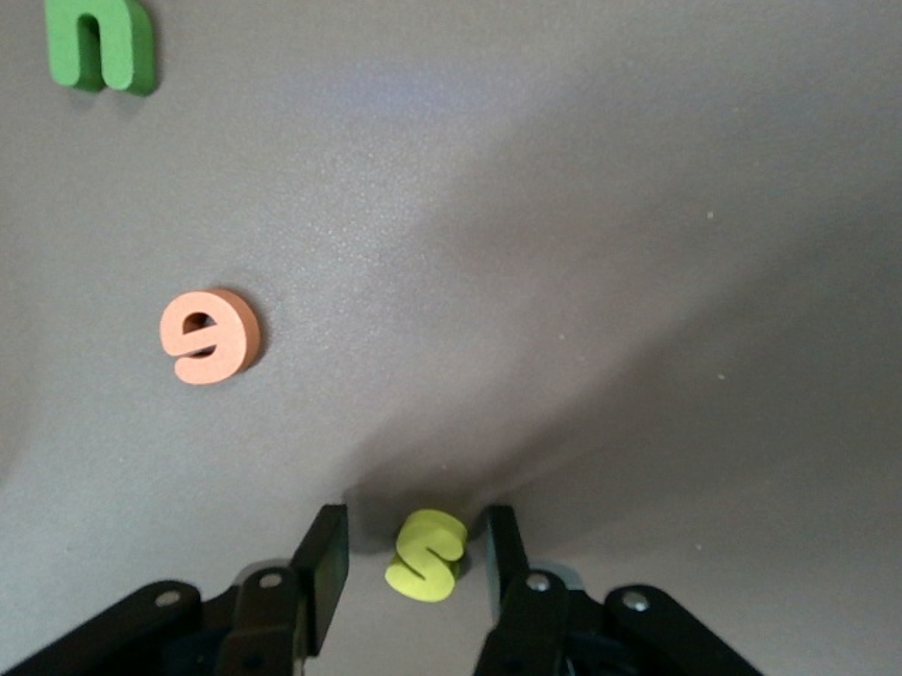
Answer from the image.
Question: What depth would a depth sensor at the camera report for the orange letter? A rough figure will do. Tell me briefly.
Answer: Roughly 15 centimetres from the viewpoint.

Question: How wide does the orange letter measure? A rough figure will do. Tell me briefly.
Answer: About 3 centimetres, judging by the image.

